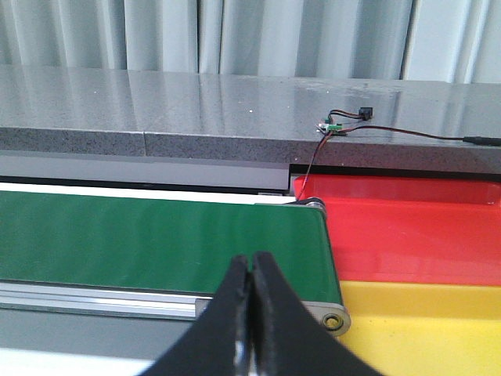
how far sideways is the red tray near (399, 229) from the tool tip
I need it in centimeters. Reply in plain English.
The horizontal offset in the image from the tool tip to the red tray near (399, 229) is 19.7 cm right.

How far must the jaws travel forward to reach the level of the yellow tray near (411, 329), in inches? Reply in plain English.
For the fingertips to be even with the yellow tray near (411, 329), the arm must advance 7.3 in.

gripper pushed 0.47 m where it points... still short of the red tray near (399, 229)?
Nope.

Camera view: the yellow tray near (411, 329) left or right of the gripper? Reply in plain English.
The yellow tray near (411, 329) lies to the gripper's right.

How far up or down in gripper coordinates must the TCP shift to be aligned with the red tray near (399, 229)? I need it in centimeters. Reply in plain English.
The TCP, moving up or down in the gripper's own frame to center on the red tray near (399, 229), needs to go 17.3 cm down.

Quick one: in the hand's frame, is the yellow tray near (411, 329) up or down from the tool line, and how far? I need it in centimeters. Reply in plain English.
The up/down move of the end effector in its own frame that lines it up with the yellow tray near (411, 329) is 18.1 cm down.

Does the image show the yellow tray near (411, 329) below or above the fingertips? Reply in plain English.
The yellow tray near (411, 329) appears below the fingertips in the image.

